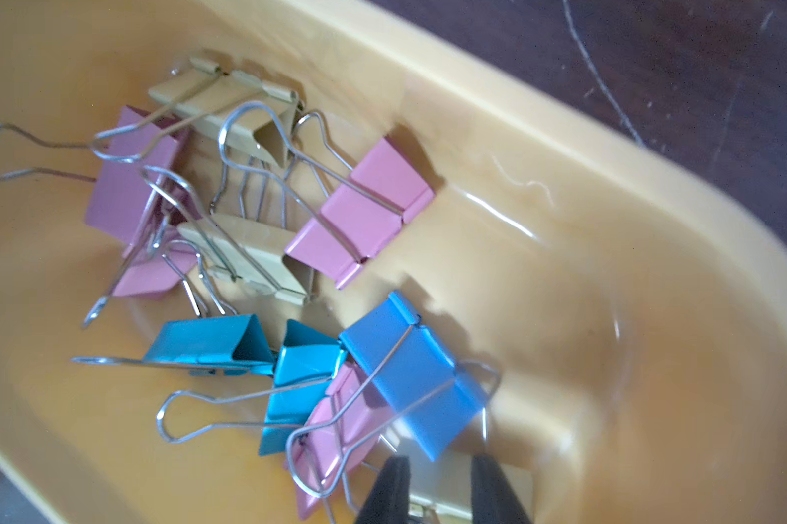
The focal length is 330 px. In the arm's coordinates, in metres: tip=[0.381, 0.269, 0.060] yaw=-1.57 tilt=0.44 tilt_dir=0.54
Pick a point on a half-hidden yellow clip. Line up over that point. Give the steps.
Half-hidden yellow clip: pixel (442, 489)
Going straight down, the gripper lands at: (444, 435)
Gap right in the image ≈ 0.000 m
Gap up in the image ≈ -0.017 m
Image right, in the arm's axes = (cos(yaw), sin(yaw)) = (cos(-1.57), sin(-1.57)) = (0.001, -1.000)
Image up, in the arm's axes = (-sin(yaw), cos(yaw)) = (1.000, 0.001)
Move = gap right × image right + gap up × image up = 0.000 × (0.001, -1.000) + (-0.017) × (1.000, 0.001) = (-0.017, 0.000) m
Goal = tip + move = (0.381, 0.269) + (-0.017, 0.000) = (0.364, 0.269) m
Distance to move = √((-0.017)² + 0.000²) = 0.017 m
Lined up before moving (within 0.02 m)? 0.017 < 0.02, so yes
